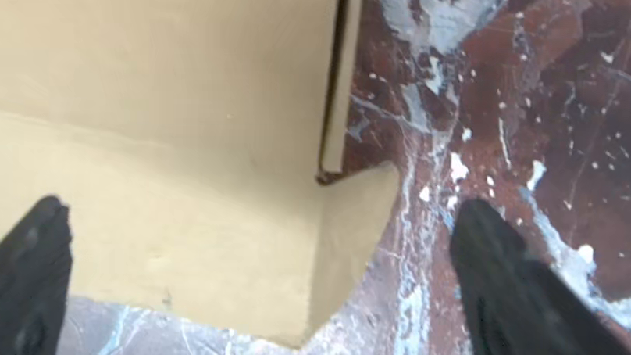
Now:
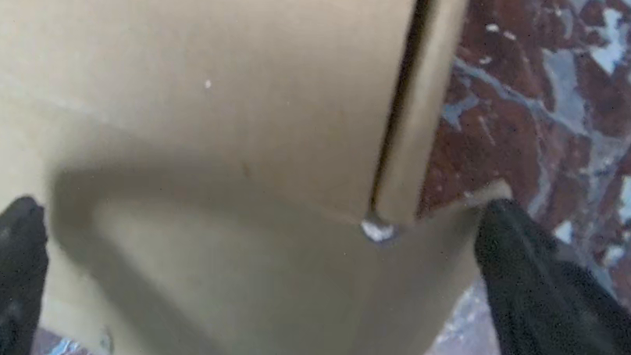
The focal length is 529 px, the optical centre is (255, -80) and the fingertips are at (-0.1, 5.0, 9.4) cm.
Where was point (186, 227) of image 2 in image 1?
[216, 210]
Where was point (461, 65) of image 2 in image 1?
[358, 100]
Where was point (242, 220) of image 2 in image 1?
[251, 196]
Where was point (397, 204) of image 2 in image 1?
[333, 163]
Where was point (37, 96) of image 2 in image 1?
[124, 141]
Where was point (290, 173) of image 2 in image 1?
[277, 159]
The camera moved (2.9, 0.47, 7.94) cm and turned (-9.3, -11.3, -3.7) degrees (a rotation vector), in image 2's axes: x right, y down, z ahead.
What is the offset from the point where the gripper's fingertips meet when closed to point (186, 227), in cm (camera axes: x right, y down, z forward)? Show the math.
Same point in image 1: (216, 210)
Lens distortion: small, but non-square pixels can throw off triangulation
Depth: about 8.9 cm
Right of the camera: about -1.1 cm
Down from the camera: about 4.9 cm
Offset = (right, down, depth) - fingertips = (-1.1, 4.9, 8.9) - (-0.1, 5.0, 9.4) = (-1.0, -0.1, -0.5) cm
Is that point where the fingertips would close? yes
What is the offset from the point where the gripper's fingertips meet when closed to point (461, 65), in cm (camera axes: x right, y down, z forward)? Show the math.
Same point in image 1: (358, 100)
Lens distortion: small, but non-square pixels can throw off triangulation
Depth: about 12.3 cm
Right of the camera: about 4.8 cm
Down from the camera: about 3.2 cm
Offset = (right, down, depth) - fingertips = (4.8, 3.2, 12.3) - (-0.1, 5.0, 9.4) = (4.9, -1.8, 2.9) cm
Is that point where the fingertips would close? no
